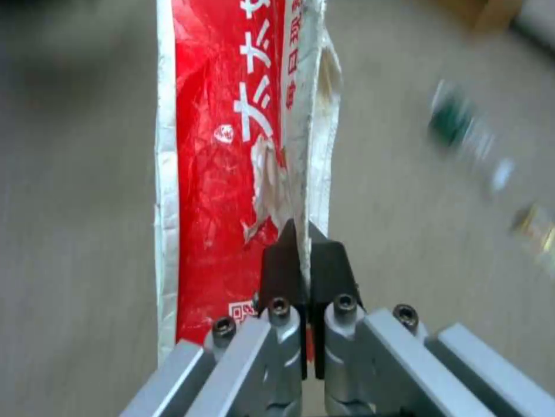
Of the packet at [219, 144] and pixel [58, 266], nearest the camera position is the packet at [219, 144].
Along the camera's viewing axis, pixel [243, 162] is 15.4 centimetres out.
From the viewpoint of this photo, pixel [115, 328] is 25.2 centimetres away.
From the lens, pixel [531, 83] is about 83.2 centimetres away.
Relative to the camera, pixel [399, 265] sits at a depth of 37.0 centimetres.
The z-distance from the camera to pixel [237, 222] is 15.0 centimetres.
The camera sees pixel [194, 185] at a depth of 14.8 centimetres.
